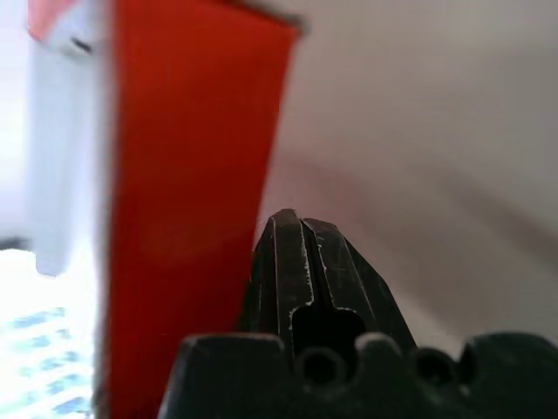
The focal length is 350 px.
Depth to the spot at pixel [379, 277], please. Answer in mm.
69 mm.
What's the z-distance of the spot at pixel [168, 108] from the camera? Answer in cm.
7.5 cm.
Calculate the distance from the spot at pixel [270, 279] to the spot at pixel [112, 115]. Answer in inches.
1.8 in.
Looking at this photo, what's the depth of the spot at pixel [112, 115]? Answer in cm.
6.9 cm.
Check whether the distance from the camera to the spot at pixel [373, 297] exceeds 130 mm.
Nope.
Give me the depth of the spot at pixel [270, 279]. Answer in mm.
65 mm.
